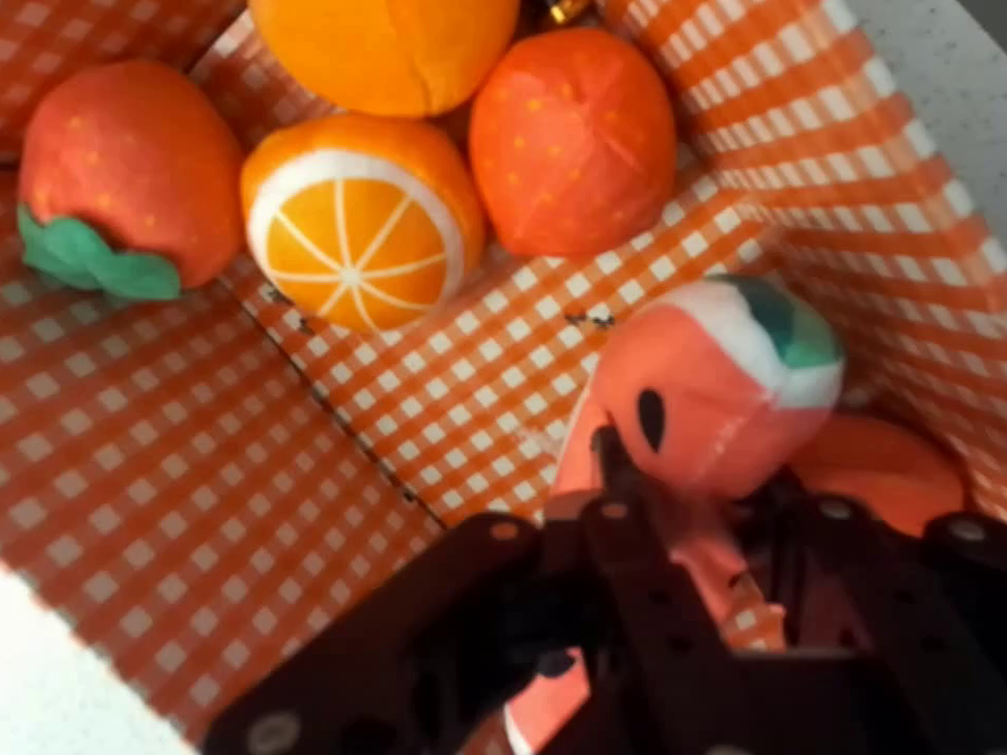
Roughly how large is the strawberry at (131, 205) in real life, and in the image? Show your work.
Actual span ≈ 5.3 cm
Endpoints: (131, 61), (131, 297)
Apparent span = 297 - 61 = 236 px
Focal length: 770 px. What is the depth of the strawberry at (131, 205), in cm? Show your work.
Distance = focal length · actual span / apparent span = 770 · 5.3 / 236 = 17.3 cm
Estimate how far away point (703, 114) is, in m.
0.169
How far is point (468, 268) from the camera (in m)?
0.185
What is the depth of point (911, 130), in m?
0.109
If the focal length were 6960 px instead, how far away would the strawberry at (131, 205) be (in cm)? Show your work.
Distance = focal length · actual span / apparent span = 6960 · 5.3 / 236 = 156.3 cm
